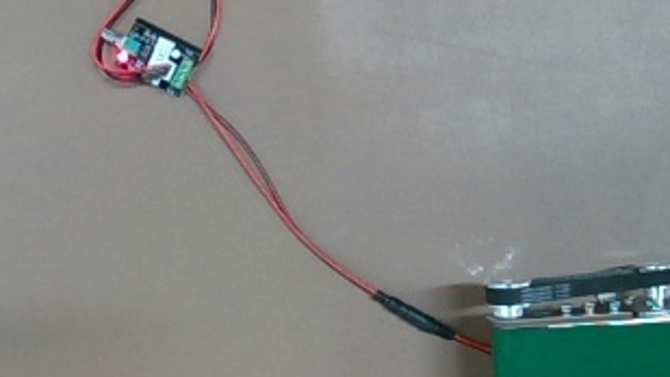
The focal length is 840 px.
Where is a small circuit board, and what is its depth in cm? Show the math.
Location: (168, 59)
Endpoints: (119, 39), (189, 74)
Apparent span = sqrt((189 - 119)^2 + (74 - 39)^2) = 78 px
True span ≈ 5.2 cm
Distance from the camera = focal length * true span / apparent span = 840 * 5.2 / 78 = 56.0 cm
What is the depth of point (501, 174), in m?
0.561
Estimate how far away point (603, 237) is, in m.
0.562
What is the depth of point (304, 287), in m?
0.579
